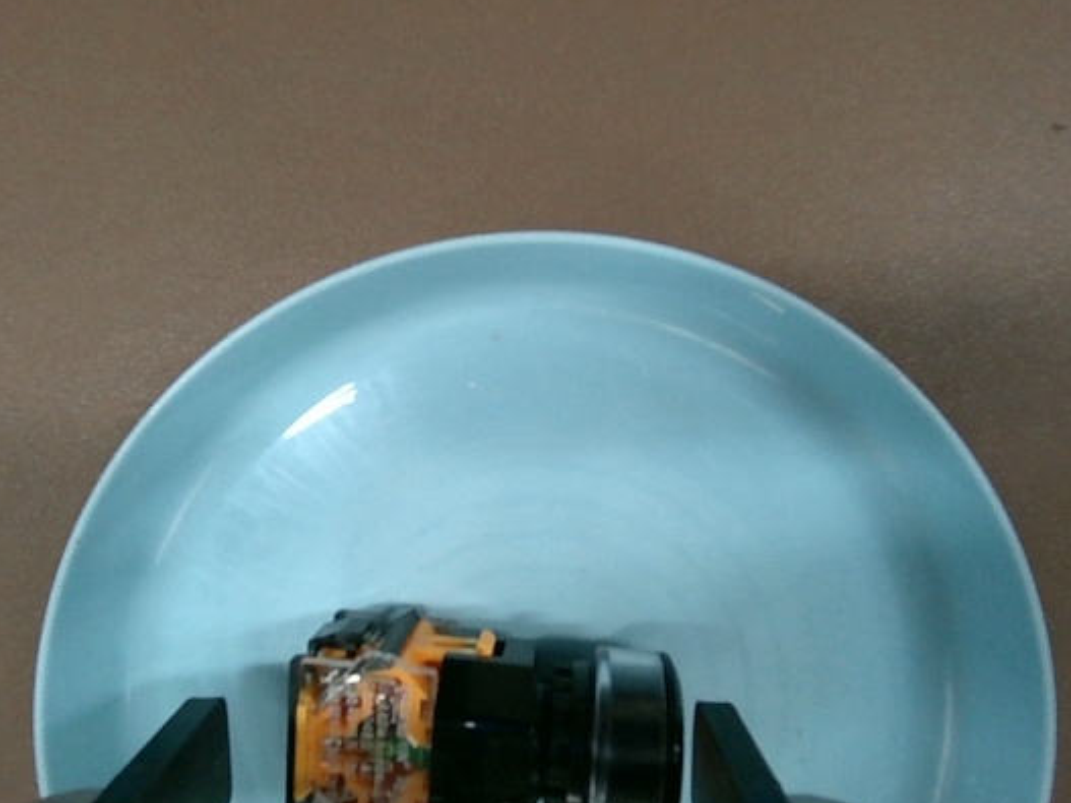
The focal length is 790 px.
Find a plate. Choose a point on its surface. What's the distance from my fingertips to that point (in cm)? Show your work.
Where the fingertips would meet: at (461, 745), depth: about 16.4 cm
Plate: at (533, 434), depth: about 15.1 cm
Forward = object depth - fingertip depth = 15.1 - 16.4 = -1.3 cm
Right of the fingertips: about 1.5 cm
Down from the fingertips: about -6.5 cm
Total distance = sqrt(forward^2 + right^2 + down^2) = sqrt((-1.3)^2 + 1.5^2 + (-6.5)^2) = 6.8 cm
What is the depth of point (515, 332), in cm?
14.6
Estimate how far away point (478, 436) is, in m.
0.151
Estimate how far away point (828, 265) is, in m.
0.154
